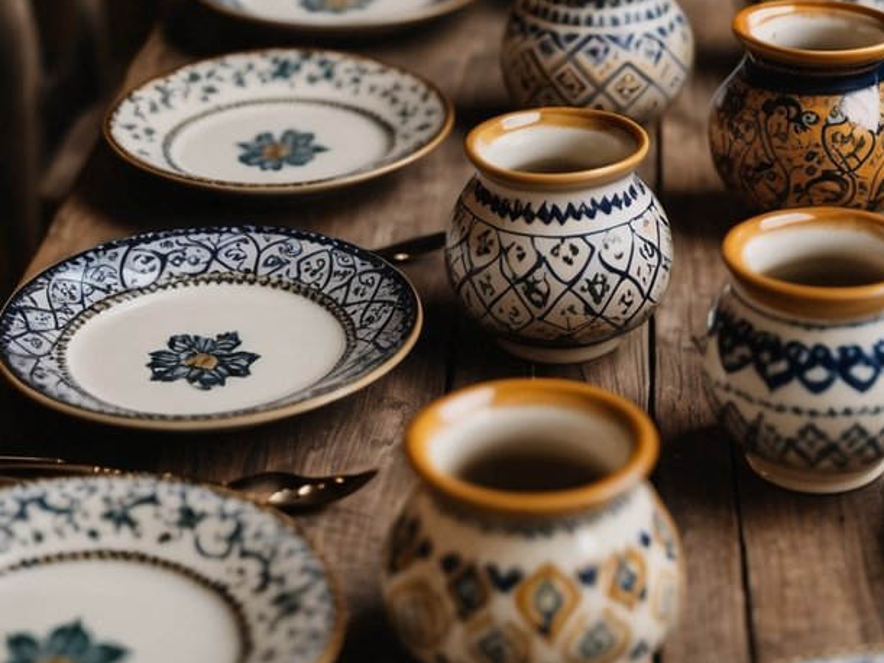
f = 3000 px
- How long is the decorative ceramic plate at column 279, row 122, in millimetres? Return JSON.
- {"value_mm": 201}
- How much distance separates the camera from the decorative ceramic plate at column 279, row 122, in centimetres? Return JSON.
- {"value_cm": 174.1}
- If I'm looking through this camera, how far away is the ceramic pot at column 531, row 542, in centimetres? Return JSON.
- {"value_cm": 125.5}
